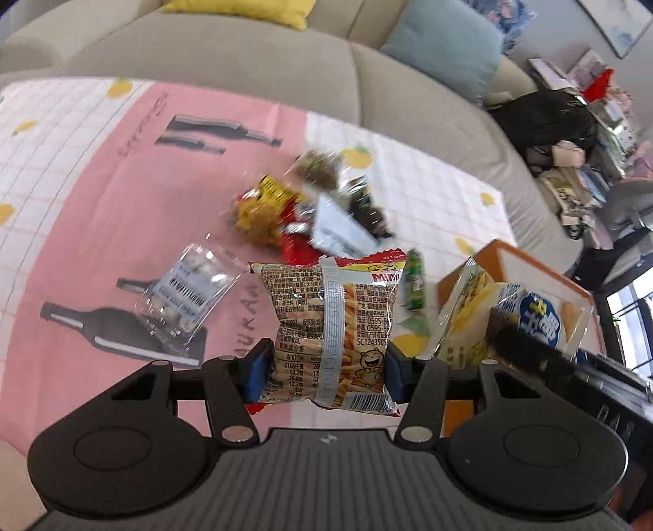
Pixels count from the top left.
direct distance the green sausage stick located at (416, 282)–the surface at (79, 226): 394 mm
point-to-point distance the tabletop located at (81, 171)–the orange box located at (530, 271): 595 mm
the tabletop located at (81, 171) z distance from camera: 269 mm
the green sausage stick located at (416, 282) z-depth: 356 mm
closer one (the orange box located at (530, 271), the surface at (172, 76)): the orange box located at (530, 271)
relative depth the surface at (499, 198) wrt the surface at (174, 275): 376 mm
